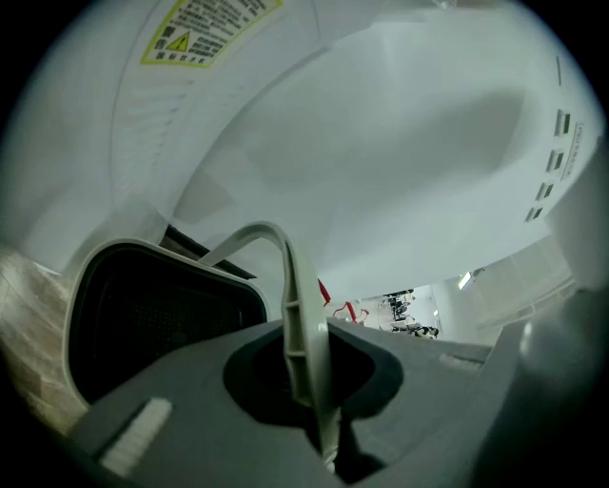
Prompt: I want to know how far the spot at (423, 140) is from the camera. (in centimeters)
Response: Around 18.4 centimeters

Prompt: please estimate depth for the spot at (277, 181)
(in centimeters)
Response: Around 28.8 centimeters

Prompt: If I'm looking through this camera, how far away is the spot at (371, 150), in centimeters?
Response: Around 22.0 centimeters

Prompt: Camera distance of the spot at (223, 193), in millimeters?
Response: Around 316 millimeters

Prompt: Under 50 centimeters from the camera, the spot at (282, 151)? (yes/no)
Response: Yes

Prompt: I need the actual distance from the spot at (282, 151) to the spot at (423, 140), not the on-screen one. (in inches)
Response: Around 10.5 inches

